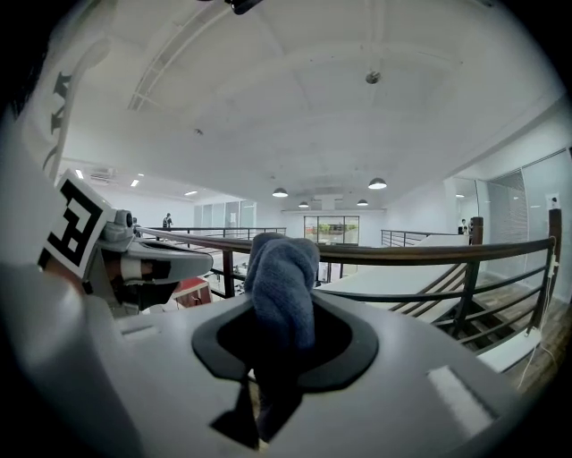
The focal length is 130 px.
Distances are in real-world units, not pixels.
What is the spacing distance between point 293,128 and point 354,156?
7.478ft

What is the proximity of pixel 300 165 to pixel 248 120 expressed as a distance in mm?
2643

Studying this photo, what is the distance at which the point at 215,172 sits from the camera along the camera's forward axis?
3.826m

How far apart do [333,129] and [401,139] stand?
1.984 m

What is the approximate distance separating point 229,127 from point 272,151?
154.7 centimetres

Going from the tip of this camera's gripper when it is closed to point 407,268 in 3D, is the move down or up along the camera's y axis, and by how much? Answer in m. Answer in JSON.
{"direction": "down", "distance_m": 0.555}

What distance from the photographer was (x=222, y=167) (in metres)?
3.958

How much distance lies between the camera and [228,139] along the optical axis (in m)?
3.140

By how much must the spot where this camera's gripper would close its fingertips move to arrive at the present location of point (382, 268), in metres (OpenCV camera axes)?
(1.381, 0.559, 1.588)

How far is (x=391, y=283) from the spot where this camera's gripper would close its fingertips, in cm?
227.4

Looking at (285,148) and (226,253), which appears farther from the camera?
(285,148)

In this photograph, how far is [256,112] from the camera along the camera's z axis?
7.813 feet

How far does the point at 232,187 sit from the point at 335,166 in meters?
3.929

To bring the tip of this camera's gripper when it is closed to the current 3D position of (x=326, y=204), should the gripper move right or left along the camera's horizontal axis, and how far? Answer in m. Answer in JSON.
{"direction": "right", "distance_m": 1.929}

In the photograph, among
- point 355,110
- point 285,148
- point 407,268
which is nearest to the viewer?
point 407,268

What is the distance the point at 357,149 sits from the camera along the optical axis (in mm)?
3610

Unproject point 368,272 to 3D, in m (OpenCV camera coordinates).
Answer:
(1.178, 0.671, 1.771)

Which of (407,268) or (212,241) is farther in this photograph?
(407,268)

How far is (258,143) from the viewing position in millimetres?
3509

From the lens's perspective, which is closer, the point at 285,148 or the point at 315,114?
the point at 315,114

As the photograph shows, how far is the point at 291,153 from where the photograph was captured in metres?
4.058

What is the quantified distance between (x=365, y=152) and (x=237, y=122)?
3821 mm

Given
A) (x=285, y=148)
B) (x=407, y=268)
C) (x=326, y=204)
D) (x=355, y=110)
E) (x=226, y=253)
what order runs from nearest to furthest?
1. (x=226, y=253)
2. (x=407, y=268)
3. (x=355, y=110)
4. (x=285, y=148)
5. (x=326, y=204)

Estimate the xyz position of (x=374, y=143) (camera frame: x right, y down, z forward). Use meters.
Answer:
(2.497, -2.415, 3.166)

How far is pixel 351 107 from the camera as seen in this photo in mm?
2170

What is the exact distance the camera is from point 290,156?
4.271 m

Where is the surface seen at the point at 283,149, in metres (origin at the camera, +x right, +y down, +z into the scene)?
(-0.153, -2.390, 3.863)
